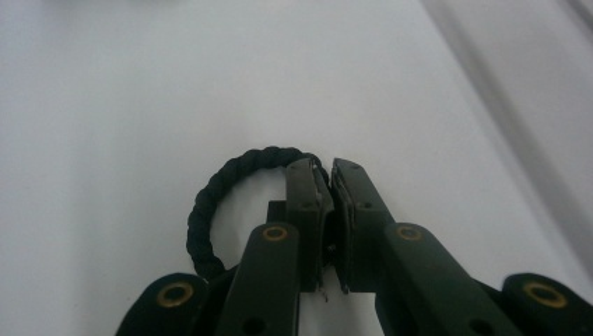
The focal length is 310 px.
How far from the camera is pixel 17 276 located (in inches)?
4.32

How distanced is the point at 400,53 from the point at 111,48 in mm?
140

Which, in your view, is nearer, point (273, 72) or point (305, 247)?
point (305, 247)

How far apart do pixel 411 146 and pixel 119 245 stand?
0.398 ft

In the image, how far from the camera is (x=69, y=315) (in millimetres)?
105

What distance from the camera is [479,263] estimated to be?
0.110m

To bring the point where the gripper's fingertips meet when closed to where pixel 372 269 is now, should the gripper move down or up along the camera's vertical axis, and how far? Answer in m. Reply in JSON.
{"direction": "down", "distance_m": 0.019}

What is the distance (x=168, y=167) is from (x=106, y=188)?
0.99 inches

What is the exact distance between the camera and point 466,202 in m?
0.118

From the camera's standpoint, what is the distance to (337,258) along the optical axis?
8.4cm

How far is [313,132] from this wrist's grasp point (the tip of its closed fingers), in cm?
2.8

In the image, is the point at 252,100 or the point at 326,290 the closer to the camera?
the point at 326,290

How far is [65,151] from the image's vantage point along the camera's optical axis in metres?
0.127

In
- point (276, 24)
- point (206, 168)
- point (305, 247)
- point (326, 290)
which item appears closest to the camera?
point (305, 247)

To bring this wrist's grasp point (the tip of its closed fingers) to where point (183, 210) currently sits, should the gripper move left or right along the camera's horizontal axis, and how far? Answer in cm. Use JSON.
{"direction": "left", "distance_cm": 5.2}

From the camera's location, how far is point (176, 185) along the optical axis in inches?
4.78

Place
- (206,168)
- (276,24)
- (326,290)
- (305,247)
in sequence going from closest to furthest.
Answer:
(305,247) → (326,290) → (206,168) → (276,24)

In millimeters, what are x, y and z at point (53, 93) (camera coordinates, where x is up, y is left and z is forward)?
(34, 111, 138)

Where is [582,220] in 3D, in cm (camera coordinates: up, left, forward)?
(-2.0, -10.9, 11.5)

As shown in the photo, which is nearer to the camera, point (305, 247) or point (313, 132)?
point (305, 247)

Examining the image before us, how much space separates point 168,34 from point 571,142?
0.620 ft

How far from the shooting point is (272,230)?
0.074 m

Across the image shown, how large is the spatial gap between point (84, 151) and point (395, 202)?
0.129 meters

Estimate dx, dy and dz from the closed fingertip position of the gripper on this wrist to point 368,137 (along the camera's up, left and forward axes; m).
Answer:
(0.019, -0.022, 0.016)

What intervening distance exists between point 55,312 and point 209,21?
139 mm

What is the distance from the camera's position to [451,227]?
0.115m

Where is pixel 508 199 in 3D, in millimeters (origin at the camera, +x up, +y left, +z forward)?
(-13, -83, 118)
